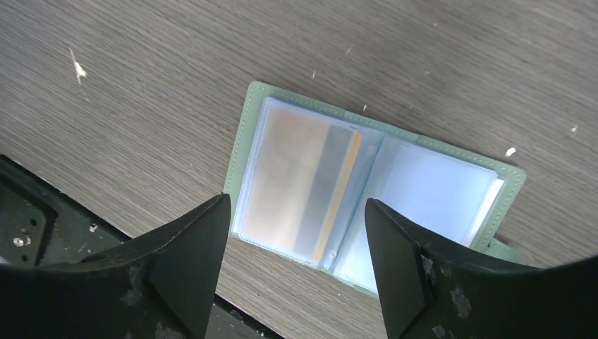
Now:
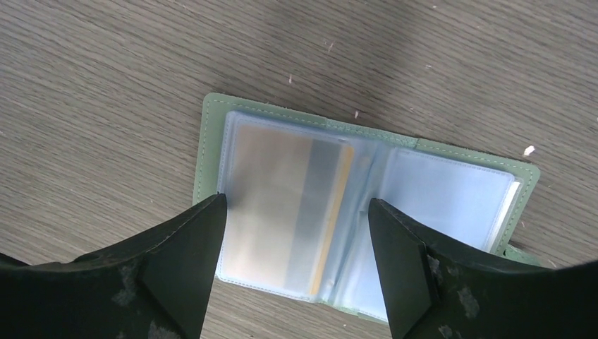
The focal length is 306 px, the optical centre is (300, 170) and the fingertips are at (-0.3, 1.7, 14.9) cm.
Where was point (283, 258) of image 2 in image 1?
[294, 224]
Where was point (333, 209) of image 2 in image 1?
[340, 188]
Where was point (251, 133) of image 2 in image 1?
[280, 116]
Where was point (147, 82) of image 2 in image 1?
[202, 68]
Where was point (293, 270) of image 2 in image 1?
[302, 236]
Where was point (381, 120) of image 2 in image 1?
[386, 114]
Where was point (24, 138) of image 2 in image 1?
[102, 105]
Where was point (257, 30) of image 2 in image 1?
[292, 33]
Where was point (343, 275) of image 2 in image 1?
[344, 248]
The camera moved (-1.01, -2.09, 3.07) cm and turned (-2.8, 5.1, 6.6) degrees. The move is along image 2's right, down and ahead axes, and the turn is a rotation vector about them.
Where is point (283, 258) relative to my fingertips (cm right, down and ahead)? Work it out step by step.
Match in image 1: (294, 224)
Lens distortion: small
With the camera's turn undone = (294, 224) rotated by (2.8, -5.1, -6.6) degrees = (272, 211)
Shift in y = 211 - 258 = -47 px
Pixels from centre = 211 - 170 = 41 px
Depth = (focal length * move down - pixels from centre * move ahead) / shift = (306 * (-2.09) - 41 * 3.07) / (-47) = (-639.54 - 125.87) / (-47) = -765.41 / (-47) = 16.3 cm
Right of the camera = (x - centre x) * depth / focal length = (283 - 300) * 16.3 / 306 = -0.9 cm
Down from the camera = (y - centre y) * depth / focal length = (258 - 170) * 16.3 / 306 = 4.7 cm
Offset = (right, down, depth) - fingertips = (-0.9, 4.7, 16.3) - (-0.3, 1.7, 14.9) = (-0.6, 3.0, 1.4) cm
Between the fingers? no
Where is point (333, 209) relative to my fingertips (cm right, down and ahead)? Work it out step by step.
Match in image 1: (340, 188)
Lens distortion: small
With the camera's turn undone = (340, 188) rotated by (2.8, -5.1, -6.6) degrees = (313, 170)
Shift in y = 170 - 209 = -39 px
Pixels from centre = 170 - 170 = 0 px
Depth = (focal length * move down - pixels from centre * move ahead) / shift = (306 * (-2.09) - 0 * 3.07) / (-39) = (-639.54 - 0) / (-39) = -639.54 / (-39) = 16.4 cm
Right of the camera = (x - centre x) * depth / focal length = (333 - 300) * 16.4 / 306 = 1.8 cm
Down from the camera = (y - centre y) * depth / focal length = (209 - 170) * 16.4 / 306 = 2.1 cm
Offset = (right, down, depth) - fingertips = (1.8, 2.1, 16.4) - (-0.3, 1.7, 14.9) = (2.1, 0.4, 1.5) cm
Between the fingers? maybe
